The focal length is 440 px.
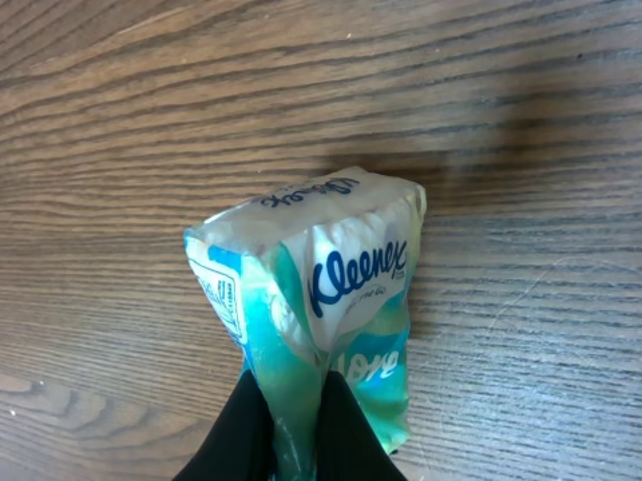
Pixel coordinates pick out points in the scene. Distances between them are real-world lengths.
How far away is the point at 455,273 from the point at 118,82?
132 millimetres

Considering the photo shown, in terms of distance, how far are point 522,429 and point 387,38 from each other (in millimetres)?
120

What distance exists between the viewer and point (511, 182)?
11.4cm

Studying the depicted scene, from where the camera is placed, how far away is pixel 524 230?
0.116 meters

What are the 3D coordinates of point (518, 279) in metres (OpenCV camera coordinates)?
(0.053, 0.011, 0.121)

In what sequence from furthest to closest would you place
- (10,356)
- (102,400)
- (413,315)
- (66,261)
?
(10,356) > (102,400) > (66,261) > (413,315)

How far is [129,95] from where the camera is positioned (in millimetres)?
152

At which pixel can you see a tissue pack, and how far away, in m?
(313,286), 0.072 m

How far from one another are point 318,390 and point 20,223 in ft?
0.653

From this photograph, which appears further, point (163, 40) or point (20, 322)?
point (20, 322)

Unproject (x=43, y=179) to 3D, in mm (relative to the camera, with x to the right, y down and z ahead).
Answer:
(-125, -28, 186)

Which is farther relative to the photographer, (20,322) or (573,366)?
(20,322)

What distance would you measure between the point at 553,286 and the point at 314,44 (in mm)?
91

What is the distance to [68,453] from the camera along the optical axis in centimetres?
26.5

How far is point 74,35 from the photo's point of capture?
0.501ft

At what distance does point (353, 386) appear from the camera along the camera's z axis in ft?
0.322

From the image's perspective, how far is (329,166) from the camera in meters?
0.131

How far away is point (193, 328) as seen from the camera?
0.179 m
